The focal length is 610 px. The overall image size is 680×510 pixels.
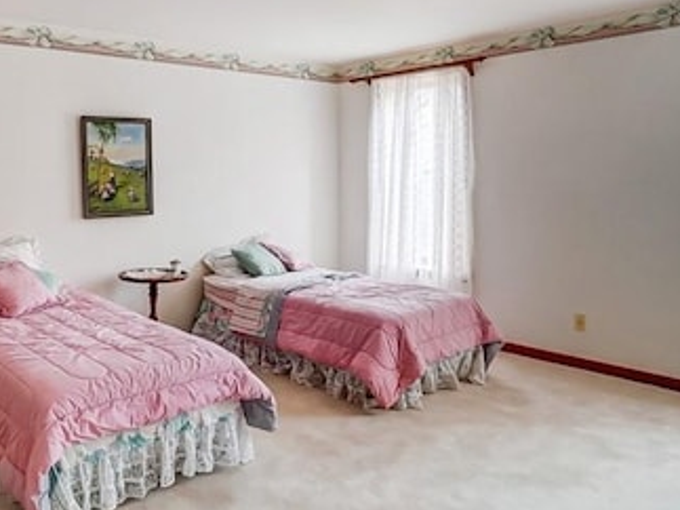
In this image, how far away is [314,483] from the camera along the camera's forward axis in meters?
2.89

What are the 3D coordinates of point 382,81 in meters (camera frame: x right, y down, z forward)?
(0.37, -1.62, 5.62)

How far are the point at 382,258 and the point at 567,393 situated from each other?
80.4 inches

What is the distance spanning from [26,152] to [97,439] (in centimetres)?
237

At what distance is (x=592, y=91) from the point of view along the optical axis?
4496 mm

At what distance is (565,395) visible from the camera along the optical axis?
4190mm

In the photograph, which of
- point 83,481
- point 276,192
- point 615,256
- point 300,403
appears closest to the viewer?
point 83,481

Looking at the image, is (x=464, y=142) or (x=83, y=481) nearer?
(x=83, y=481)

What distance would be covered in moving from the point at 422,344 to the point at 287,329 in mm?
882

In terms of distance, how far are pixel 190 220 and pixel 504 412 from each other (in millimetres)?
2697

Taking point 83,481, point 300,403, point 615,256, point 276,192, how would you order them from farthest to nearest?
point 276,192 > point 615,256 > point 300,403 > point 83,481

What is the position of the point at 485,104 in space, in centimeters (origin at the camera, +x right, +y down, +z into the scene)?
(113, -123, 502)

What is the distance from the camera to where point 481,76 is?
501 centimetres

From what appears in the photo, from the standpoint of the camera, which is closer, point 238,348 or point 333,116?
point 238,348

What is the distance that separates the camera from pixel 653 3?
4.13 meters

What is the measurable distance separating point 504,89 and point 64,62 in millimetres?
3358

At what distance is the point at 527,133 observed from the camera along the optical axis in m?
4.84

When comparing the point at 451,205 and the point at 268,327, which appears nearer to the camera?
the point at 268,327

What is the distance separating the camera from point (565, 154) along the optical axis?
4.68m

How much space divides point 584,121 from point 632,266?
41.1 inches

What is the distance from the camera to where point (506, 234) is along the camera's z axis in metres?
5.04

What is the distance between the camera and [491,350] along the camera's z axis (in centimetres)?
444

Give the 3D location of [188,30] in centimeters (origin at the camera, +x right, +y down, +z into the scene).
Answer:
(-114, -168, 431)
